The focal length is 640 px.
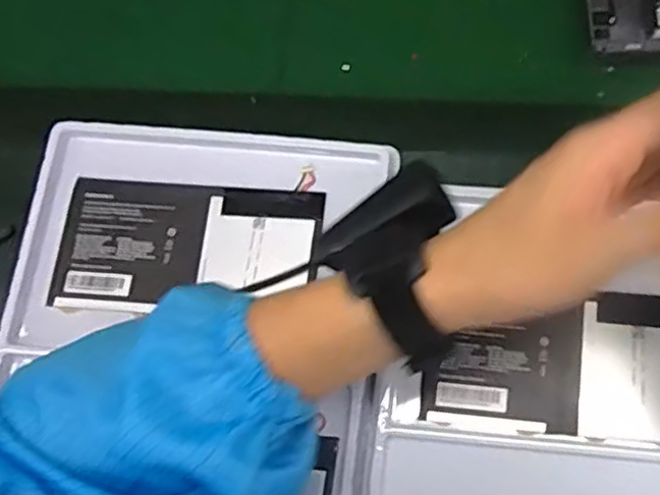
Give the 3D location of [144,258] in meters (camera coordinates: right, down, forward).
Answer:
(-0.120, 0.008, 0.464)

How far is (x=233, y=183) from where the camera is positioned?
46.8 centimetres

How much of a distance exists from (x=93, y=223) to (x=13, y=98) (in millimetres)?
115

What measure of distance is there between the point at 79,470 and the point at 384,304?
0.148 m

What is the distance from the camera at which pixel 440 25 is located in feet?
1.626

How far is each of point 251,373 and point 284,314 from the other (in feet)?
0.092

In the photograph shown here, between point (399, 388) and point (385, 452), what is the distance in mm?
38

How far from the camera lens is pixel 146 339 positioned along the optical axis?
0.927 feet

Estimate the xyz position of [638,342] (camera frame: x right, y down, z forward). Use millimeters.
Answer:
(193, 60, 375)

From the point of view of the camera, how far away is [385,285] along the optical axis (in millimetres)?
263

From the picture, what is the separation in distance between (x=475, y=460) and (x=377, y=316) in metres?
0.162

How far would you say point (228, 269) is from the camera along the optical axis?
1.454ft

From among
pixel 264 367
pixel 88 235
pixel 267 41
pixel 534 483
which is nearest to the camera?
pixel 264 367

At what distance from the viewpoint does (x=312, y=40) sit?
499 millimetres

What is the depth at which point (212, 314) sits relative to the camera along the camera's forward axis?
0.291m

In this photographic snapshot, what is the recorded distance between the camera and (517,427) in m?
0.374

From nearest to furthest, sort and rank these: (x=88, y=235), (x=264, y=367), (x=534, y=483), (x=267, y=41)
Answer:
(x=264, y=367) → (x=534, y=483) → (x=88, y=235) → (x=267, y=41)

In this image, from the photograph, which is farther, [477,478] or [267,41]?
[267,41]

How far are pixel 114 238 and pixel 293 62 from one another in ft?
0.592

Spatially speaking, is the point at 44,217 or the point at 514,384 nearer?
the point at 514,384

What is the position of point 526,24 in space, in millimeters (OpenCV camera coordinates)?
(154, -173, 486)

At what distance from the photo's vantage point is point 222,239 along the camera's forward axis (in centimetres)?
45.2
